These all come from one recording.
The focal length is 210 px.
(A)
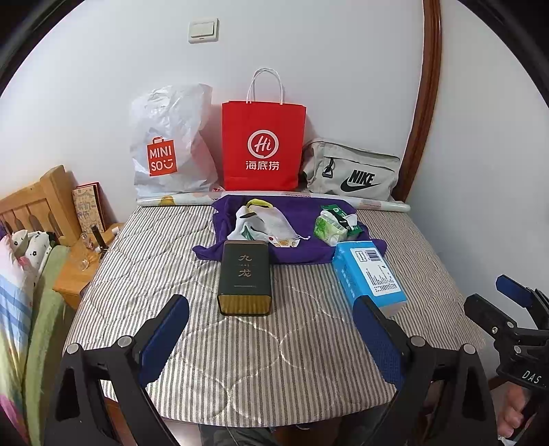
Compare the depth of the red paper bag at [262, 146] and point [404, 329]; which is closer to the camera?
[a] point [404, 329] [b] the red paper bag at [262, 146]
a
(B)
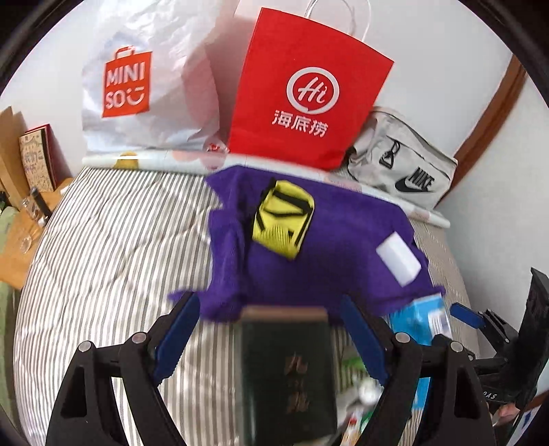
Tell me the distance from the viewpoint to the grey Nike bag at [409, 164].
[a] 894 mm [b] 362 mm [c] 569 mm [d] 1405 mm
b
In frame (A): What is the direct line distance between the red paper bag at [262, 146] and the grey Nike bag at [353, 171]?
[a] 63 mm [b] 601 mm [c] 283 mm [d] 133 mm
c
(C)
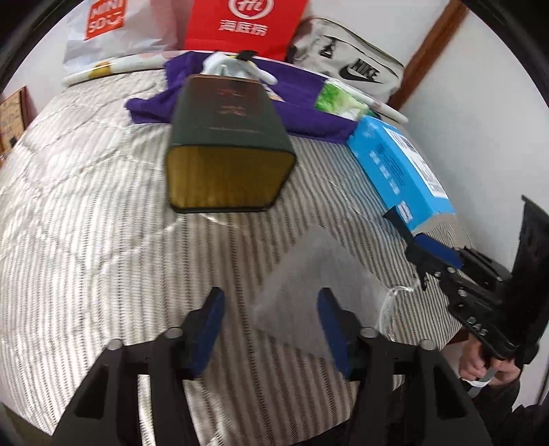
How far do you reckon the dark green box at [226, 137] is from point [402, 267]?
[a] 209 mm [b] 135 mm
a
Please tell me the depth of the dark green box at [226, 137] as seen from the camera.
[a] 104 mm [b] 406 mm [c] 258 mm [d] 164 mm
a
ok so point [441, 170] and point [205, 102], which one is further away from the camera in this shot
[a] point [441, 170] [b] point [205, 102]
a
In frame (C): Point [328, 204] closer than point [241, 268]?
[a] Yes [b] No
b
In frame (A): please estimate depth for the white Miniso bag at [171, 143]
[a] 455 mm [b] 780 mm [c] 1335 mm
a
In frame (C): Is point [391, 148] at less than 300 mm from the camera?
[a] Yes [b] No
a
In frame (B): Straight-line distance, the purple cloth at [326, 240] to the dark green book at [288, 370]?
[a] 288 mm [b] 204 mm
b
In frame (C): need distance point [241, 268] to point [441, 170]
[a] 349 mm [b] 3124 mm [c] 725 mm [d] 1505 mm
c
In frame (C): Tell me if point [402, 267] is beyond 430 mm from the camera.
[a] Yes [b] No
b
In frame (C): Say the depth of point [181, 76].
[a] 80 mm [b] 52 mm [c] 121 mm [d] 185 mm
d
